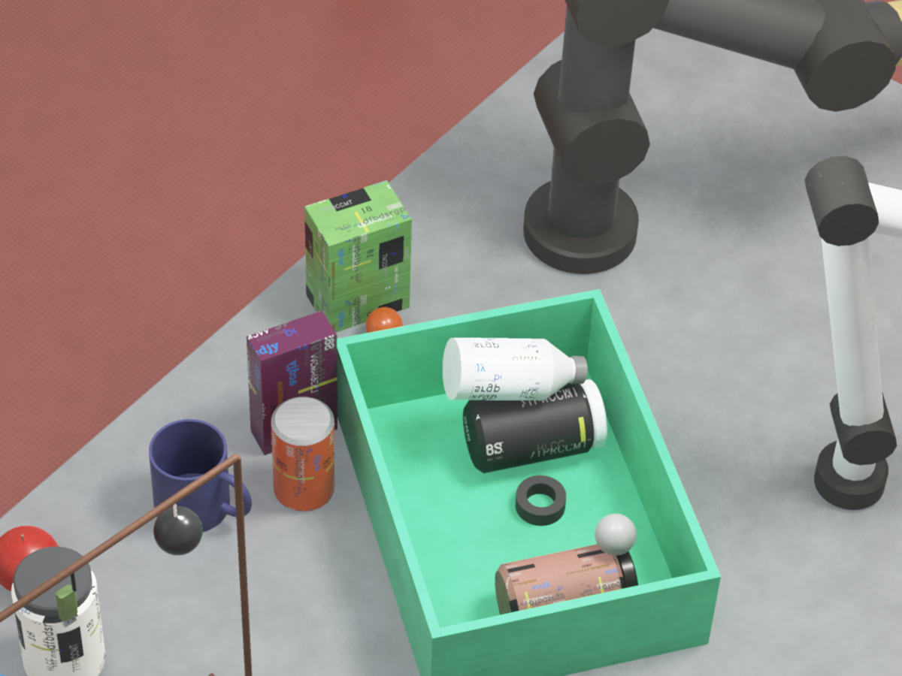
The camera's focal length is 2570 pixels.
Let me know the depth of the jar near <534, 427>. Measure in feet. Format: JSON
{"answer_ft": 9.1}
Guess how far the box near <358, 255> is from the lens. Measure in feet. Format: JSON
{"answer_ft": 9.4}
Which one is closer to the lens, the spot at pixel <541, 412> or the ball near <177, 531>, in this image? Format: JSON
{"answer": "ball near <177, 531>"}
